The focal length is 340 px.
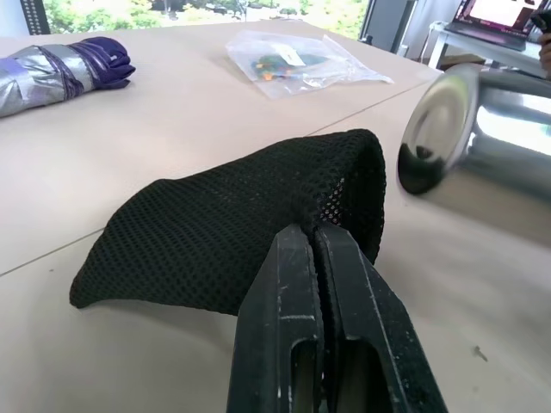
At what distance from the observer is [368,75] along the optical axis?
20.70 inches

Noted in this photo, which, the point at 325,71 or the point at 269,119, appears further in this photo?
the point at 325,71

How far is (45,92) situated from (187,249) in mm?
260

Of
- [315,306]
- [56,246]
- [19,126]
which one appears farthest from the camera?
[19,126]

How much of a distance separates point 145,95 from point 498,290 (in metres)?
0.360

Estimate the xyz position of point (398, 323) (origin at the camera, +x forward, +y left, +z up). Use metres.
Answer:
(0.061, -0.022, -0.021)

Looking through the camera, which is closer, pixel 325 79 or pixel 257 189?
pixel 257 189

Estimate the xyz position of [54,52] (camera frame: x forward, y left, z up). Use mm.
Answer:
(303, 200, 141)

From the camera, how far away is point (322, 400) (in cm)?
6.1

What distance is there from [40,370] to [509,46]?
1.444m

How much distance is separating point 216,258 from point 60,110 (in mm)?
280

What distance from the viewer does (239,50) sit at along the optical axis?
1.598 feet

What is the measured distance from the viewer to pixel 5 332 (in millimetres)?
143

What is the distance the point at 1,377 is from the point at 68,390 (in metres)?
0.026

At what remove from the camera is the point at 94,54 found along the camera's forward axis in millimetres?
326

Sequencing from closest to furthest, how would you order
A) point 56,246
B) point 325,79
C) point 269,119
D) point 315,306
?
point 315,306
point 56,246
point 269,119
point 325,79

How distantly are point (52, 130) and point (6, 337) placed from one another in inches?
7.78

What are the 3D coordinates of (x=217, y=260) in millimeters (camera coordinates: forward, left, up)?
(120, 21, -18)

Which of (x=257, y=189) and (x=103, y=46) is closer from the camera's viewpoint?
(x=257, y=189)

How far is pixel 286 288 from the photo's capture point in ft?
0.211

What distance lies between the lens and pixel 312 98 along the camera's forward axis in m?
0.423

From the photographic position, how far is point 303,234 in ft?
0.277

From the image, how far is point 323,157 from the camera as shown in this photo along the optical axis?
12.1 cm
